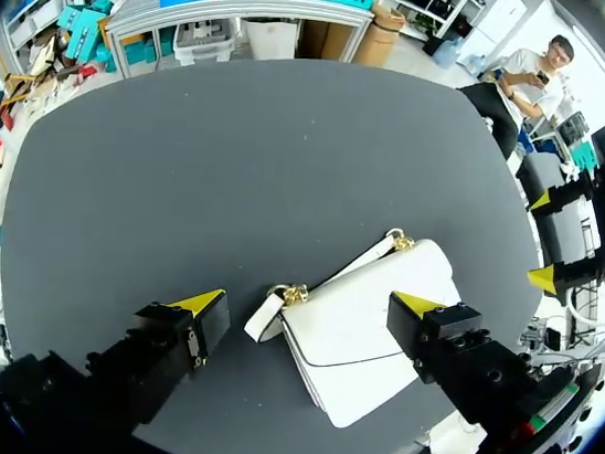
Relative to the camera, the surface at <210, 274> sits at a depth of 22.7 centimeters.
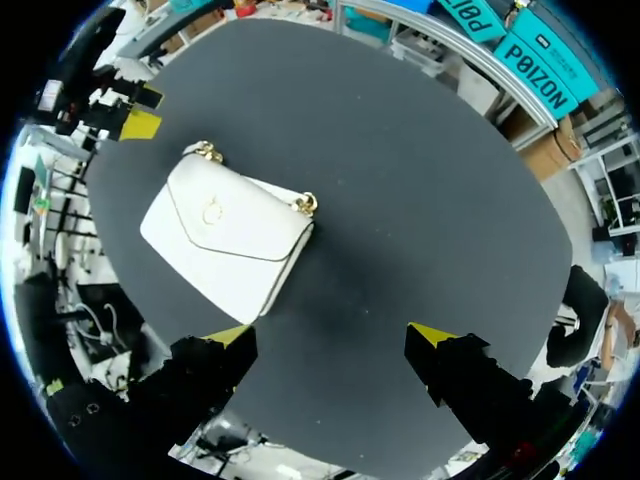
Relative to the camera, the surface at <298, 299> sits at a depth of 25.2 centimeters.
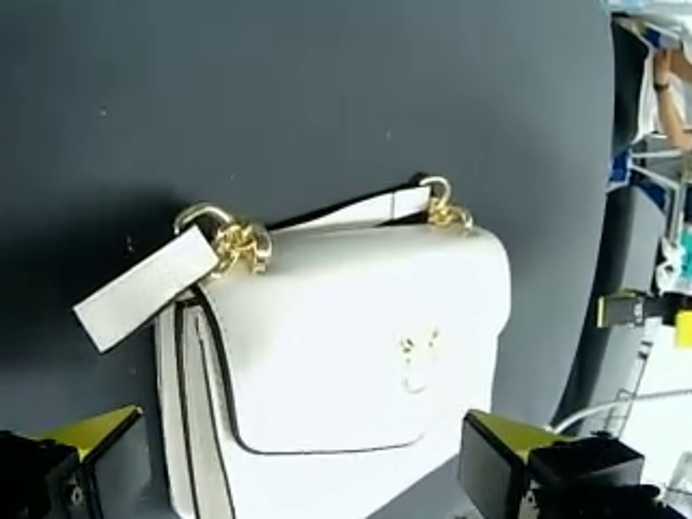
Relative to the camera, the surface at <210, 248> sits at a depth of 13.3 centimeters.
